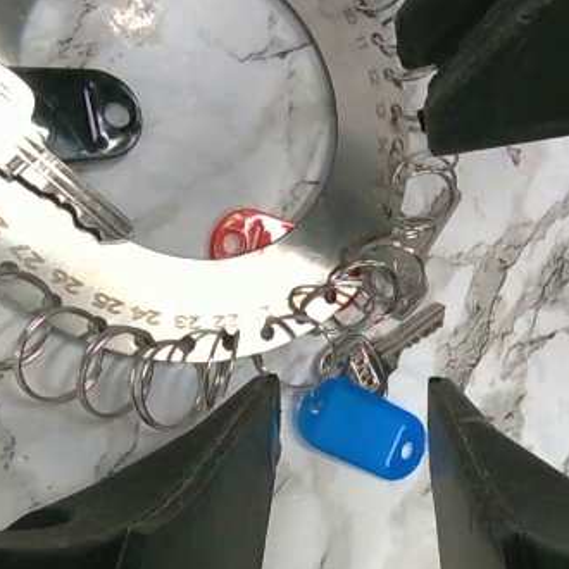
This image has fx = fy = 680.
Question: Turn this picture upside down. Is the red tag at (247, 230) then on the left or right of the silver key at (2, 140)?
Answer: Left

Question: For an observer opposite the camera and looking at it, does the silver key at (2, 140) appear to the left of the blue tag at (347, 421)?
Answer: No

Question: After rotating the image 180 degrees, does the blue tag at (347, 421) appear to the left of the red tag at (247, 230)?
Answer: Yes

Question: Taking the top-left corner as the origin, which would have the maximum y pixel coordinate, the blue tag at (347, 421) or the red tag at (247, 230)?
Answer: The blue tag

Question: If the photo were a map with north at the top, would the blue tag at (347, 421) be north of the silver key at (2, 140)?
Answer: No

